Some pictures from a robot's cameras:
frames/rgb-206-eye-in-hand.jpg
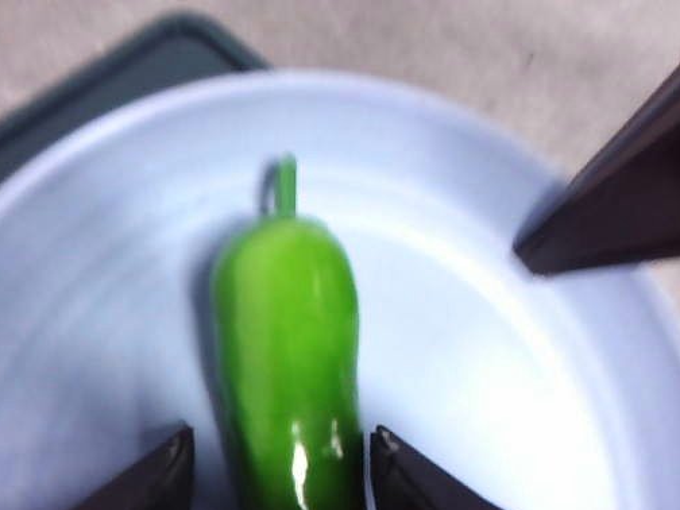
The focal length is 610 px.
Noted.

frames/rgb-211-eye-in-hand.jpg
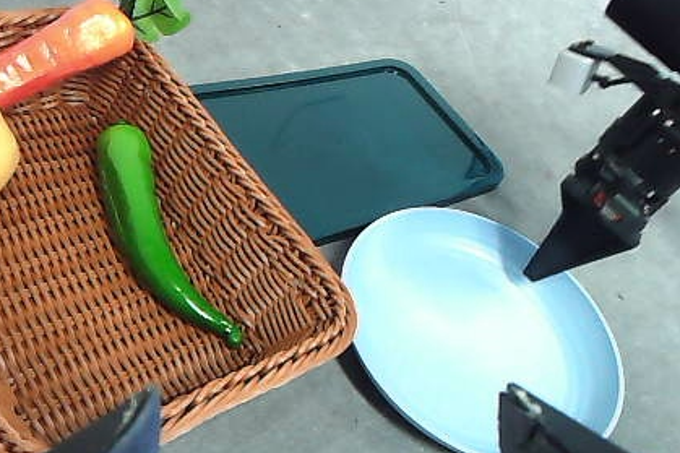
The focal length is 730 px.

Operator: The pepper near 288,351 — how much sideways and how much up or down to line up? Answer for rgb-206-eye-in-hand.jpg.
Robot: right: 0.1 centimeters, then up: 2.3 centimeters
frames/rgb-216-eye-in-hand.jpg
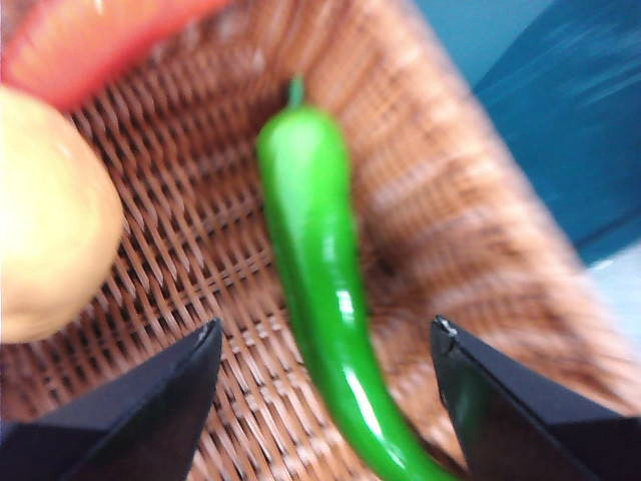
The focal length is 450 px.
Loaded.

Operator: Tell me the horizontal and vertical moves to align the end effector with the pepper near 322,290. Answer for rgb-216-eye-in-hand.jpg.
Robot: left: 0.2 centimeters, then up: 0.7 centimeters
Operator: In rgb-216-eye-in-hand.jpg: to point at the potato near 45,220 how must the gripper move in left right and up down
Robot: left: 7.3 centimeters, then up: 3.5 centimeters
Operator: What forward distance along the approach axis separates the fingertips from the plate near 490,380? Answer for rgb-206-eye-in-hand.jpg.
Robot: 4.6 centimeters
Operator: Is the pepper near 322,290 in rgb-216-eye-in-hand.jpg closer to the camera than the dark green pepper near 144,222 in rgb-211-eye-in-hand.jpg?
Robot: yes
